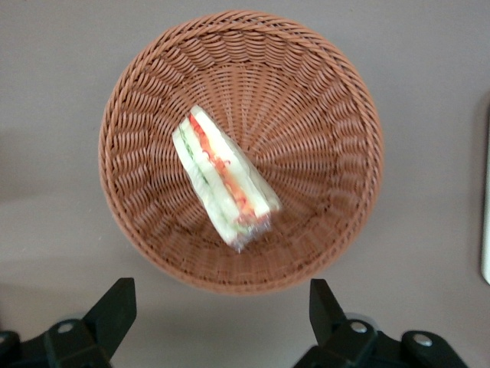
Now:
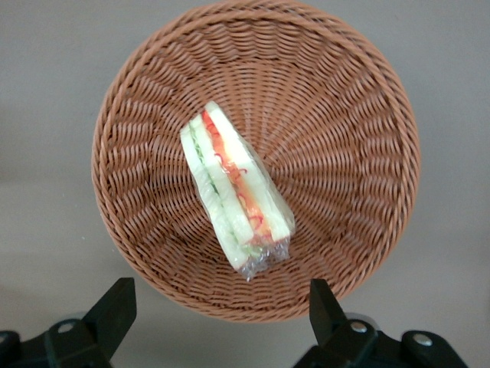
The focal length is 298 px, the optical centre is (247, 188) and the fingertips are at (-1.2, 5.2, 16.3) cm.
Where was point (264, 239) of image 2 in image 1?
[249, 217]
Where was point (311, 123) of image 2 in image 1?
[286, 113]
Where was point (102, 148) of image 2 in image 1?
[107, 157]
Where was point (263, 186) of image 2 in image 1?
[244, 173]
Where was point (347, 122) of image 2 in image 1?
[318, 109]
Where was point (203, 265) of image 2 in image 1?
[207, 250]
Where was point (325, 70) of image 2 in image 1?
[291, 66]
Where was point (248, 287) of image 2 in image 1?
[248, 264]
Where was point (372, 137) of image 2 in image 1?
[340, 120]
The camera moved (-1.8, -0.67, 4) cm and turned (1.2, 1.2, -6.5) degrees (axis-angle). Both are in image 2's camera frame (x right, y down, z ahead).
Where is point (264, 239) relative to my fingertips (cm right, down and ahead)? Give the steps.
In image 1: (249, 217)
Lens distortion: small
With the camera's turn undone = (249, 217) rotated by (-1.2, -1.2, 6.5) degrees = (239, 223)
Disparity in x = 239 - 264 = -25 px
Pixels from centre = 239 - 247 = -8 px
Depth = (focal length · move right - pixels from centre · move ahead) / disparity = (298 · (-1.8) - (-8) · 4) / (-25) = (-536.4 - (-32)) / (-25) = -504.4 / (-25) = 20.2 cm
Right of the camera = (x - centre x) · depth / focal length = (264 - 247) · 20.2 / 298 = 1.2 cm
Down from the camera = (y - centre y) · depth / focal length = (239 - 188) · 20.2 / 298 = 3.5 cm
From the fingertips = (right, down, depth) - fingertips = (1.2, 3.5, 20.2) - (-1.2, 5.2, 16.3) = (2.4, -1.7, 3.9) cm
If I closed now, would that point be between the fingertips? no
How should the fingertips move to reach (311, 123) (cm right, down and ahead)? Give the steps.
In image 1: (286, 113)
Lens distortion: small
With the camera's turn undone = (286, 113) rotated by (-1.2, -1.2, 6.5) degrees = (287, 124)
Disparity in x = 287 - 311 = -24 px
Pixels from centre = 287 - 247 = 40 px
Depth = (focal length · move right - pixels from centre · move ahead) / disparity = (298 · (-1.8) - 40 · 4) / (-24) = (-536.4 - 160) / (-24) = -696.4 / (-24) = 29.0 cm
Right of the camera = (x - centre x) · depth / focal length = (311 - 247) · 29.0 / 298 = 6.2 cm
Down from the camera = (y - centre y) · depth / focal length = (123 - 188) · 29.0 / 298 = -6.3 cm
From the fingertips = (right, down, depth) - fingertips = (6.2, -6.3, 29.0) - (-1.2, 5.2, 16.3) = (7.4, -11.5, 12.7) cm
If I closed now, would that point be between the fingertips? no
